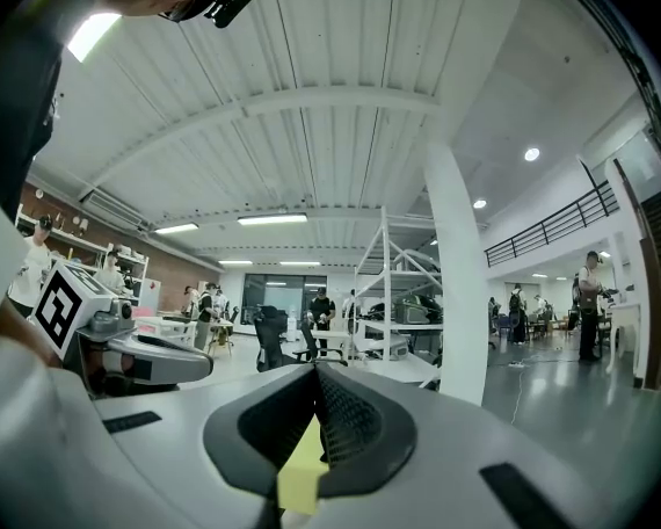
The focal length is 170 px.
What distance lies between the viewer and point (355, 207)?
305.8cm

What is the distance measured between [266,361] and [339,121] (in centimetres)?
271.6

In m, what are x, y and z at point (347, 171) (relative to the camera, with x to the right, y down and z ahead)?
(0.239, -1.261, 2.251)

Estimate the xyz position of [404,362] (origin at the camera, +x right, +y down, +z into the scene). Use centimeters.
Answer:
(76.3, 97.6, 157.2)

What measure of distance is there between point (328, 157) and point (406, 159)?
961 millimetres

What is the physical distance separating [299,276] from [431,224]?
13.213ft

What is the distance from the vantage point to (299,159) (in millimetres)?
2055

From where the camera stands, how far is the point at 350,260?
17.097 feet

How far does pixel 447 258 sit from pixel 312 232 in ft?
10.62

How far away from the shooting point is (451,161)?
1.35 m

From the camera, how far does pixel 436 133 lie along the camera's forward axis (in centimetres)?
134.1

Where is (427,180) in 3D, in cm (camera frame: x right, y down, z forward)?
(92.0, -80.1, 150.3)

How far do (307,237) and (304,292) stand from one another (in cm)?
159.2

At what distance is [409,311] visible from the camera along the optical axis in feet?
4.47

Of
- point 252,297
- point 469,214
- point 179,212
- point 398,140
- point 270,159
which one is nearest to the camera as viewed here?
point 469,214

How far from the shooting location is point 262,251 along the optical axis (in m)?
4.94

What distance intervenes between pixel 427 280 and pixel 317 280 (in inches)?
143.94

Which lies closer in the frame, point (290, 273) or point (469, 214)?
point (469, 214)

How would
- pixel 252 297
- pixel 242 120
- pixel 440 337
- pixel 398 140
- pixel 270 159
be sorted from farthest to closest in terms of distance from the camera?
pixel 252 297 > pixel 440 337 > pixel 270 159 > pixel 398 140 > pixel 242 120

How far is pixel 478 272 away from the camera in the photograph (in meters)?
1.07

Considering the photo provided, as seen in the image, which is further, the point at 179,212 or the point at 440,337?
the point at 440,337

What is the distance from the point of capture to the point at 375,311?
92.03 inches

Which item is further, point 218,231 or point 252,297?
point 252,297
